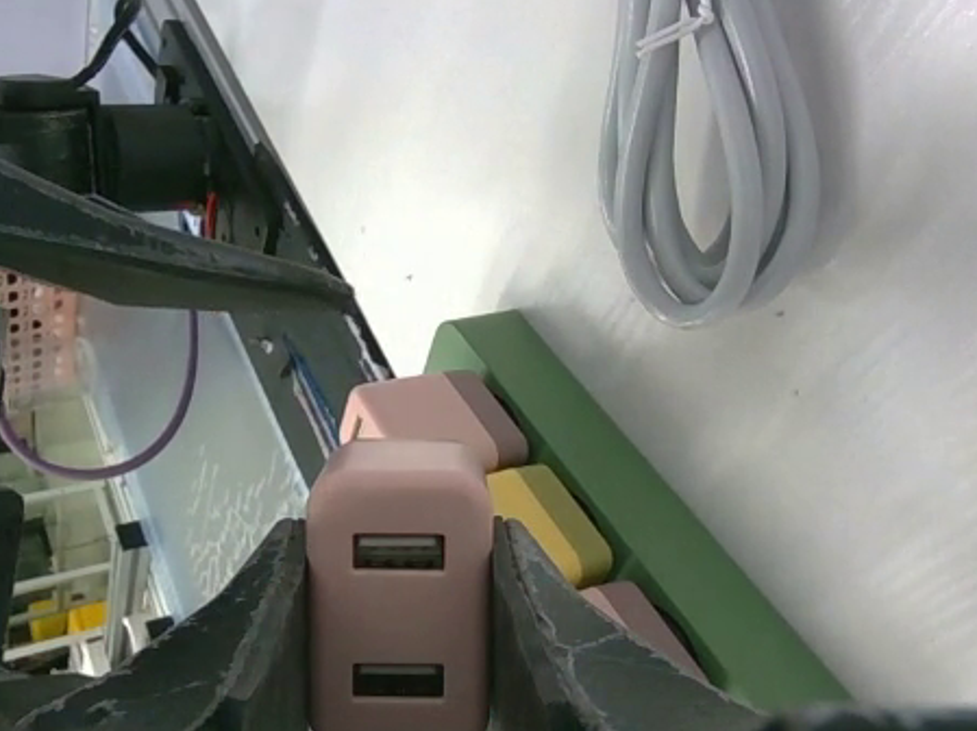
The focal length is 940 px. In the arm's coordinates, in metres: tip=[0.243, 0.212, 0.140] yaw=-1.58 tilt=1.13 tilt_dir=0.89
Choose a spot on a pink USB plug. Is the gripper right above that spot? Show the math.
Pink USB plug: at (401, 634)
Spot straight below the gripper: (902, 416)
Gap right in the picture ~ 0.020 m (as if seen from straight overhead; perspective puts the point's pixel left of the landing spot)
Gap up in the picture ~ -0.004 m
Picture right, in the arm's axes = (cos(yaw), sin(yaw)) = (cos(-1.58), sin(-1.58)) = (-0.009, -1.000)
Picture up, in the arm's axes = (-sin(yaw), cos(yaw)) = (1.000, -0.009)
Move = gap right * picture right + gap up * picture up = 0.020 * (-0.009, -1.000) + (-0.004) * (1.000, -0.009) = (-0.004, -0.020) m
Goal = tip + move = (0.243, 0.212) + (-0.004, -0.020) = (0.239, 0.192) m
Length of the move = sqrt((-0.004)**2 + (-0.020)**2) = 0.02040 m
Lined up (within 0.02 m)? 0.02040 >= 0.02, so no
